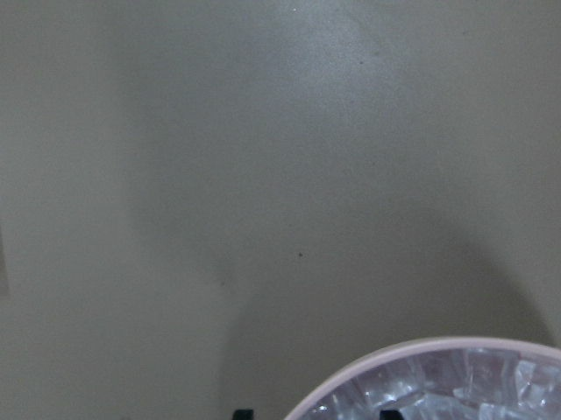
Prompt: What's the range from the camera to the surface at 150,384? Roughly is fine. Tell me briefly.
Response: Roughly 27 centimetres.

Prompt: i need the depth for the surface at 142,262
Roughly is fine. Tell me briefly.
Response: The depth is 28 centimetres.

Prompt: Measure the surface at 360,388 to the surface at 142,262, straight line. Roughly is fine. Tell me briefly.
Response: approx 16 centimetres

Prompt: Kindly provide the distance between the surface at 87,386 and the surface at 68,122. Roughly is fine. Tell me briefly.
Response: I'd say 19 centimetres.

Prompt: please estimate depth for the surface at 87,386
Roughly is fine. Tell me briefly.
Response: Its depth is about 27 centimetres.

Prompt: please estimate depth for the surface at 366,20
Roughly is fine. Tell me briefly.
Response: The depth is 27 centimetres.

Prompt: From this vantage point, how far off is the surface at 360,388? Roughly is fine. Tell me briefly.
Response: It's about 19 centimetres away.

Prompt: Need depth of the surface at 88,43 from the camera. Roughly is fine. Tell me briefly.
Response: It's 30 centimetres away.

